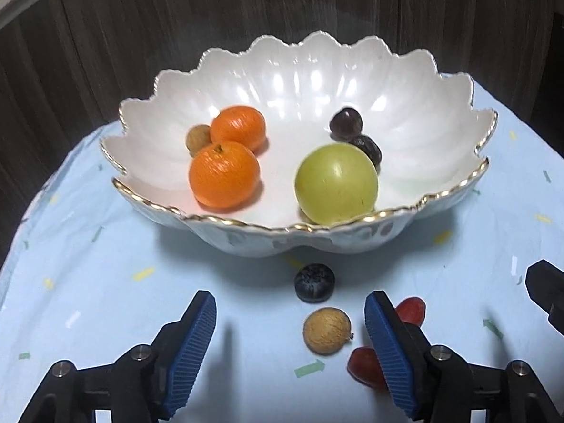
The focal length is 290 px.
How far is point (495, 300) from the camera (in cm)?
13.6
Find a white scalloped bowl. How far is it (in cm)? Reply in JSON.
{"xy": [427, 128], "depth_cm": 21.9}
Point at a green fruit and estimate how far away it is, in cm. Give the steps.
Pixel: (337, 179)
Endpoints: (296, 196), (375, 170)
Size in the image = sqrt((375 - 296)^2 + (196 - 170)^2) = 83 px
Real size: about 4.6 cm
Distance from the camera = focal length * real size / size in the image = 290 * 4.6 / 83 = 16.1 cm
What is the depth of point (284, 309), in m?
0.150
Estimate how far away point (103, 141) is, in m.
0.161
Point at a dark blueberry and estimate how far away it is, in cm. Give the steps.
Pixel: (316, 280)
Endpoints: (294, 283), (335, 283)
Size in the image = 335 - 294 = 41 px
Real size: about 2.1 cm
Distance from the camera = focal length * real size / size in the image = 290 * 2.1 / 41 = 14.9 cm
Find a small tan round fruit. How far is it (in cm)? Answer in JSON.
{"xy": [326, 328], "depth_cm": 12.4}
